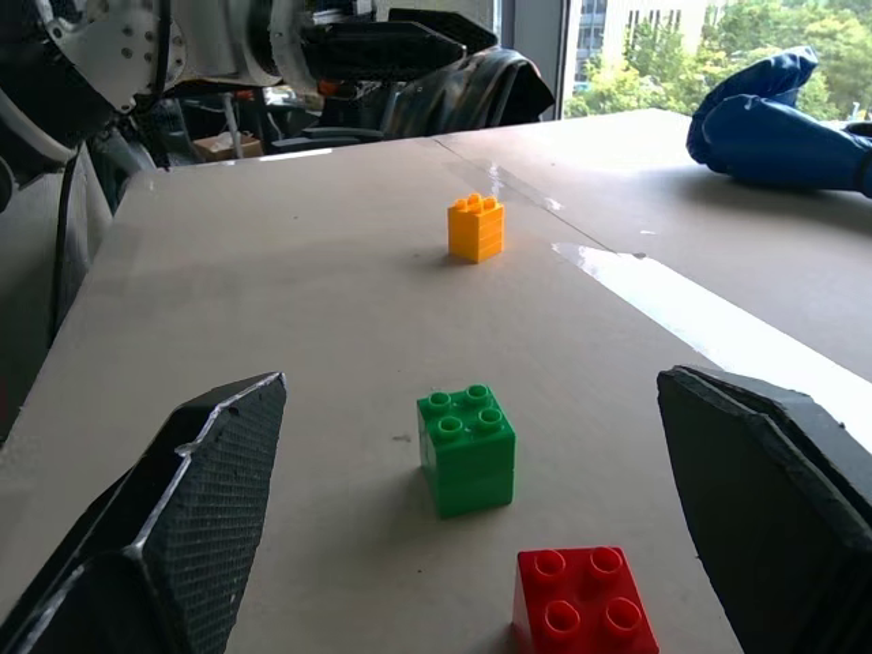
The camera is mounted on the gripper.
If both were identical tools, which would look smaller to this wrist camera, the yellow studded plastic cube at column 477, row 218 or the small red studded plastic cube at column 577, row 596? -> the yellow studded plastic cube
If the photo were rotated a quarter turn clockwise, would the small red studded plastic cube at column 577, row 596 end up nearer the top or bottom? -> bottom
